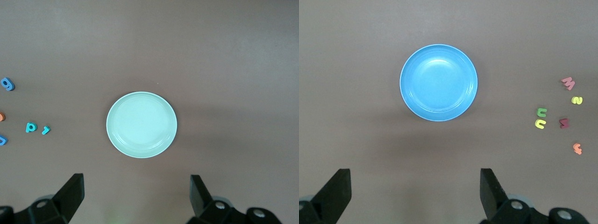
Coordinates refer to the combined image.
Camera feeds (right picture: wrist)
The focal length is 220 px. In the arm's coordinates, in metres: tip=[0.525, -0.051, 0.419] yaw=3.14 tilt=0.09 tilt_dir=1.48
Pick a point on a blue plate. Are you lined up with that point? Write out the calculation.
Blue plate: pixel (438, 83)
Spot straight below the gripper: (427, 86)
Gap right in the image ~ 0.031 m
Gap up in the image ~ 0.008 m
Image right, in the arm's axes = (cos(yaw), sin(yaw)) = (cos(3.14), sin(3.14)) = (-1.000, 0.002)
Image up, in the arm's axes = (-sin(yaw), cos(yaw)) = (-0.002, -1.000)
Move = gap right * image right + gap up * image up = 0.031 * (-1.000, 0.002) + 0.008 * (-0.002, -1.000) = (-0.031, -0.008) m
Target = tip + move = (0.525, -0.051) + (-0.031, -0.008) = (0.494, -0.059) m
Distance to move = sqrt((-0.031)**2 + (-0.008)**2) = 0.032 m
Lined up (within 0.02 m)? 0.032 >= 0.02, so no
